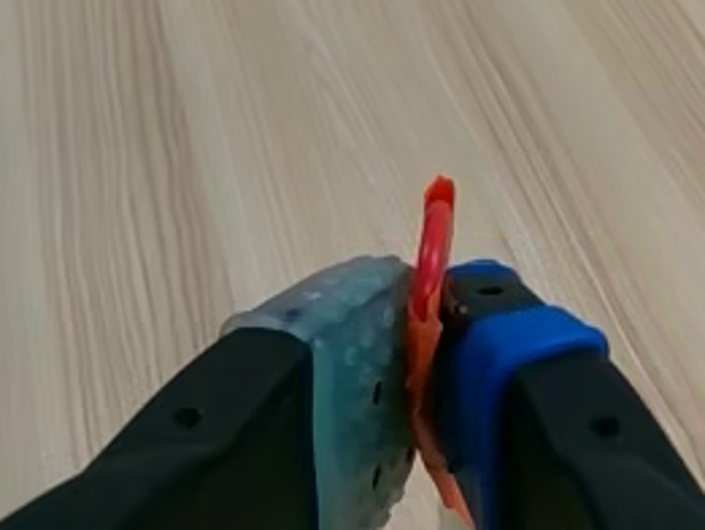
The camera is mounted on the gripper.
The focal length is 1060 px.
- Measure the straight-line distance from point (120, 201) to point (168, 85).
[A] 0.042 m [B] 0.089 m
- B
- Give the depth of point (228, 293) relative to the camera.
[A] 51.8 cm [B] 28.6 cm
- A
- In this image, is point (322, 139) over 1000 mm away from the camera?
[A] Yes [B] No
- B
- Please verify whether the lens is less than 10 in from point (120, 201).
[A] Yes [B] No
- B
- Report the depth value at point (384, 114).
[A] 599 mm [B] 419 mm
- A
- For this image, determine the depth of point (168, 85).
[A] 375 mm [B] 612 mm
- B
